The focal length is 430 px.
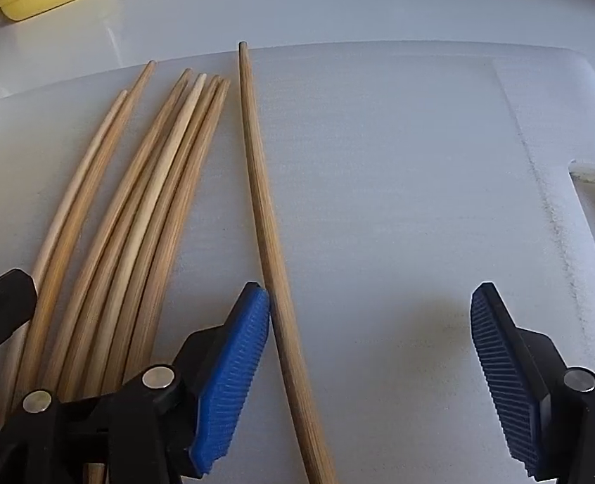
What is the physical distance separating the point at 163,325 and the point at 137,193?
0.055m

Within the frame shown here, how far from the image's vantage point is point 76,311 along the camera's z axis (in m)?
0.137

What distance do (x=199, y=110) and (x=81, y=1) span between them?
29.1 centimetres

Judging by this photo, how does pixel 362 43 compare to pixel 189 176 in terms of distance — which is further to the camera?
pixel 362 43

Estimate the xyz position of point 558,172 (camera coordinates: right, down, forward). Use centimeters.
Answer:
(10.1, -2.6, 14.5)

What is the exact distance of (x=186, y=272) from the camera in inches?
5.74

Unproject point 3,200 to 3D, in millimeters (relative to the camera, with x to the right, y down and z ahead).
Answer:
(-154, -16, 185)

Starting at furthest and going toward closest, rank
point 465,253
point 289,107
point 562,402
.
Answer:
point 289,107 > point 465,253 > point 562,402

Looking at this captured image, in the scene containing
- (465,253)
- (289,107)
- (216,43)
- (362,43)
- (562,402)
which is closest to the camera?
(562,402)

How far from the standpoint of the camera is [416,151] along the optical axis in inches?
6.29

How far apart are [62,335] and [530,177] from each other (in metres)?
0.180

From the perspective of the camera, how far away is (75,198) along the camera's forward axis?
6.67 inches

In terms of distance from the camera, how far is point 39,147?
0.662 feet

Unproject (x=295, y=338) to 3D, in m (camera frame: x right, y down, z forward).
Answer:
(-0.001, 0.029, 0.127)

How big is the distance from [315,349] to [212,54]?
172mm

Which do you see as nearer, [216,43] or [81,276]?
[81,276]

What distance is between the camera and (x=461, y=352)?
0.118 meters

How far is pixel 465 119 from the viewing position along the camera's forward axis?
0.543ft

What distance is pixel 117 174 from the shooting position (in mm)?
177

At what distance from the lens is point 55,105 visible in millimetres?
221

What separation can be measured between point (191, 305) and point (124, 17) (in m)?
0.266

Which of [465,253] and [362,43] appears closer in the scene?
[465,253]

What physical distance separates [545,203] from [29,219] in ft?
0.717
